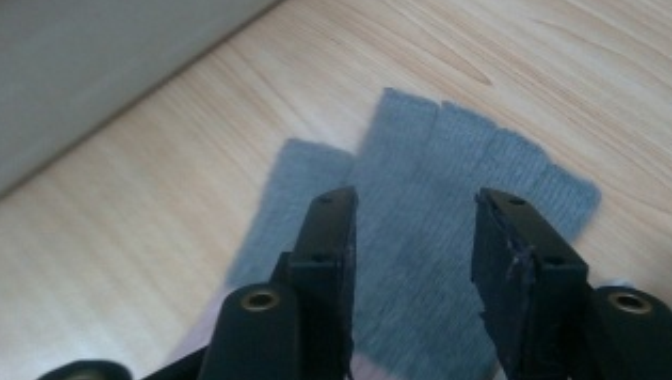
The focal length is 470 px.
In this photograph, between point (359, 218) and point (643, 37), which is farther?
point (643, 37)

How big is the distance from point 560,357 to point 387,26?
0.596 feet

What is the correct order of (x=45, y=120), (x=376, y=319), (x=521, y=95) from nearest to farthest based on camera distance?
(x=376, y=319), (x=45, y=120), (x=521, y=95)

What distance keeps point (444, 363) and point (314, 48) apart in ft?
0.487

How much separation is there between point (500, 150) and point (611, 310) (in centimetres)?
11.8

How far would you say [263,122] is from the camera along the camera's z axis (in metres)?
0.198

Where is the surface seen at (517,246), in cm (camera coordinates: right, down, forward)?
(3.2, 1.0, 7.9)

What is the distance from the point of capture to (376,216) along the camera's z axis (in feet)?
0.542

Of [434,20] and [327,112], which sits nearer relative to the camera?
[327,112]

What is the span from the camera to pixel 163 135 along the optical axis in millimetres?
198

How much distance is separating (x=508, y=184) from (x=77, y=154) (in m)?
0.171

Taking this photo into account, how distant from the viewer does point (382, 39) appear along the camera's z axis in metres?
0.217

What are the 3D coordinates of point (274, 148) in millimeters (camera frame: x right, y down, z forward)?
(-25, -17, 192)

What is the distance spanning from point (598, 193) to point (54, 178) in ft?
0.688

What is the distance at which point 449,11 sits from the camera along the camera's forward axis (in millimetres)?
224

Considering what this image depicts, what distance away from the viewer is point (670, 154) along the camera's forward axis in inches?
7.11

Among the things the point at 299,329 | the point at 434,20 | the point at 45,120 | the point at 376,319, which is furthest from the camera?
the point at 434,20

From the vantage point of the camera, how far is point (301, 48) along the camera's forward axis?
8.54 inches

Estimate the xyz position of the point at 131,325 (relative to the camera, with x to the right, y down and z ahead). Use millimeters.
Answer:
(-69, 46, 161)

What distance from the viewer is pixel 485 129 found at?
0.590 ft

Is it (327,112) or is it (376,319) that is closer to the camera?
(376,319)

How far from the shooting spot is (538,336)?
2.87 inches

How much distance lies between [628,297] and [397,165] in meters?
0.114
